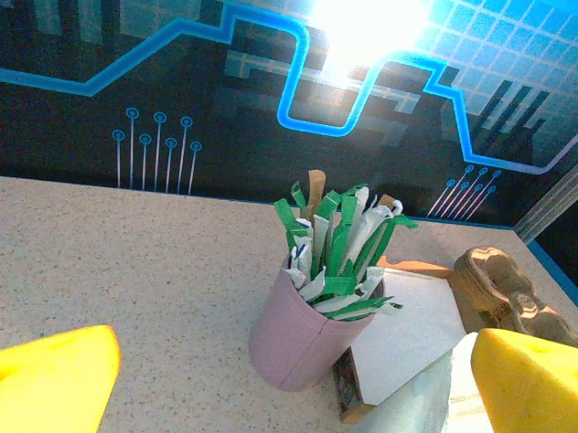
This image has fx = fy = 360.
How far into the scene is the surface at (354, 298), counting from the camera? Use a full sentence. The distance between the lens and the surface at (354, 298) is 10.5 inches.
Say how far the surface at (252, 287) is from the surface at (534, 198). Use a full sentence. Measured point to point, the surface at (252, 287) and the surface at (534, 198) are 27.4 inches apart.
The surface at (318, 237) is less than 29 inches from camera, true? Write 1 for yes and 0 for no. 1
